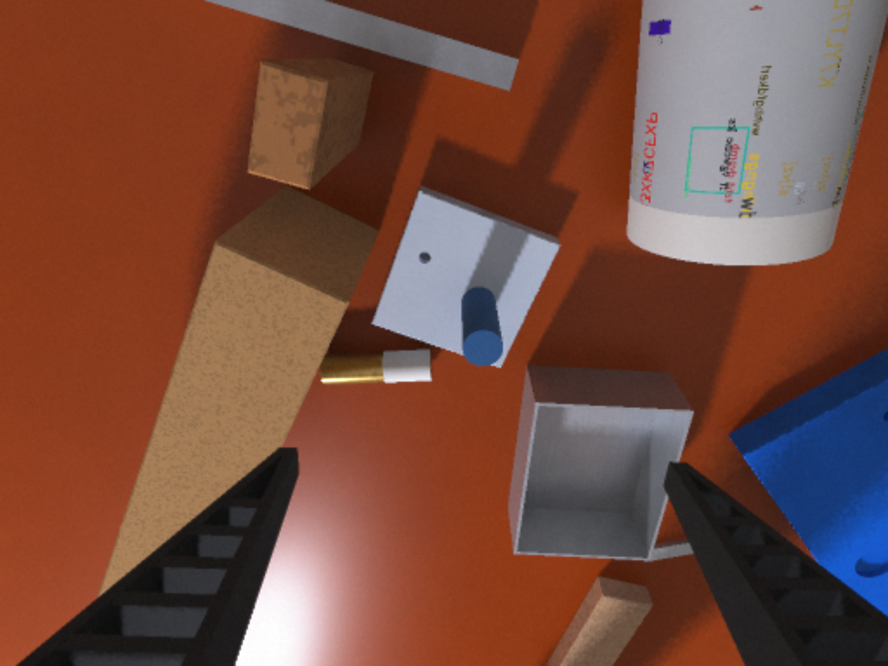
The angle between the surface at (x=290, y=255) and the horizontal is 90°.
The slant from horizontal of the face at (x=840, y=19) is 12°.
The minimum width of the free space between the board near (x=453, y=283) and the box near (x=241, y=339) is 1.0 centimetres.
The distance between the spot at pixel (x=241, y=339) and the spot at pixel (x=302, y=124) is 7.1 centimetres.
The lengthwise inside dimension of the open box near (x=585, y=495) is 8.5 centimetres.
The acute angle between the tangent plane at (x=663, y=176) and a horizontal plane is 61°.
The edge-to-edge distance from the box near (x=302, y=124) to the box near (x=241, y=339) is 2.5 centimetres.
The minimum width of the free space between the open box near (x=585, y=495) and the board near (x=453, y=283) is 1.4 centimetres.
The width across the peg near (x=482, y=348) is 1.5 centimetres.
